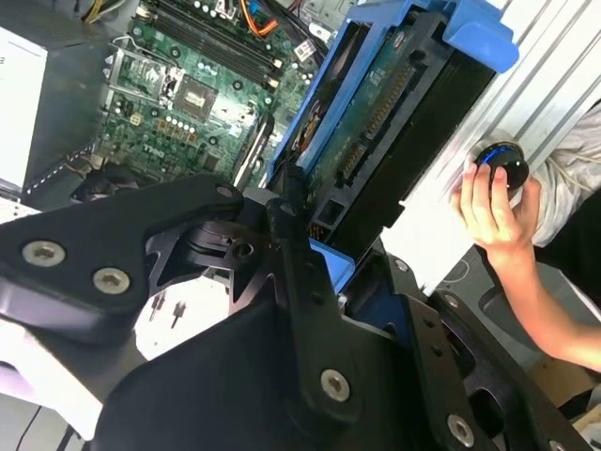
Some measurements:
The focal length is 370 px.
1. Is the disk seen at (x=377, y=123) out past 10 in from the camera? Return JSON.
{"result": false}
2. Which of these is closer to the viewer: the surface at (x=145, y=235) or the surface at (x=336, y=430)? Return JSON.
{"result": "surface at (x=336, y=430)"}
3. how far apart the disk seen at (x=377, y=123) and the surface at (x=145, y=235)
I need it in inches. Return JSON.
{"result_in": 2.8}
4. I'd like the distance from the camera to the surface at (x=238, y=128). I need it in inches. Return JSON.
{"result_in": 17.8}
